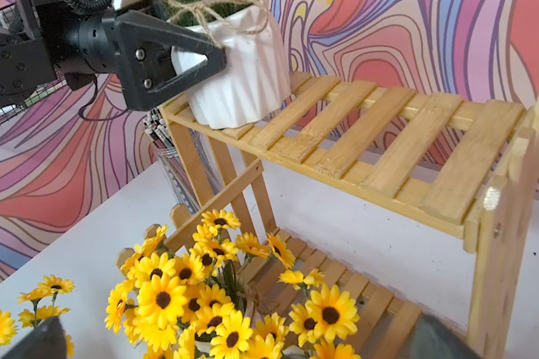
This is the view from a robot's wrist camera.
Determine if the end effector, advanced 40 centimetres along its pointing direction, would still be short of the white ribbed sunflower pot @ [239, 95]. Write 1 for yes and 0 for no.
0
